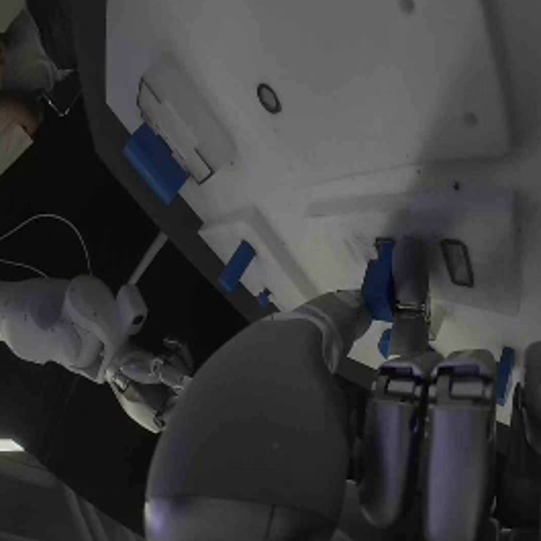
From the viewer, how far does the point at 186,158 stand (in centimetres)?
19.7

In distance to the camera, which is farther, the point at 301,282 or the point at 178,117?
the point at 301,282

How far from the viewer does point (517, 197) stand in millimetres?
69

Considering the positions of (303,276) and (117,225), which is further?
(117,225)

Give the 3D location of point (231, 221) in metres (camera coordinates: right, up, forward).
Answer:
(-0.035, 0.035, 0.252)

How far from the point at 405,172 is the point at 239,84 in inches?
3.24

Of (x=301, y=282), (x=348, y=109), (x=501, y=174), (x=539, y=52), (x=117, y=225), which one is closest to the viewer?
(x=539, y=52)

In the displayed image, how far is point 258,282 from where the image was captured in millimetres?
324

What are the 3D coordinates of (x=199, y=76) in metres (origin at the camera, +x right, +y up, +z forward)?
(-0.047, 0.092, 0.157)

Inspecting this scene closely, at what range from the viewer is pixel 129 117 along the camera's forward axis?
0.276 m

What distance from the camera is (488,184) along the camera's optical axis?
0.249 feet

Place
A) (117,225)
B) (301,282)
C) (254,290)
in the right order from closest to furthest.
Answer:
1. (301,282)
2. (254,290)
3. (117,225)

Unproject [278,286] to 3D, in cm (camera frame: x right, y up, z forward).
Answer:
(0.8, -1.3, 28.4)

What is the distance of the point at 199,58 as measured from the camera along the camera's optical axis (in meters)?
0.145

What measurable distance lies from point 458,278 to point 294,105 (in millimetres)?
94

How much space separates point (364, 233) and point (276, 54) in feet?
0.261

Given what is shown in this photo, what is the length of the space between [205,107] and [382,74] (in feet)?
0.417

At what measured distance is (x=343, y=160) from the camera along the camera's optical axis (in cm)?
11.2

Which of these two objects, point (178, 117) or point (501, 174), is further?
point (178, 117)

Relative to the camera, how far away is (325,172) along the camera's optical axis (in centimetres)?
12.7

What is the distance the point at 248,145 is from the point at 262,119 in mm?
44

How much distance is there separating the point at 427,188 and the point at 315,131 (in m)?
0.050

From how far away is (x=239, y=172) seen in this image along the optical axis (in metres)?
0.204
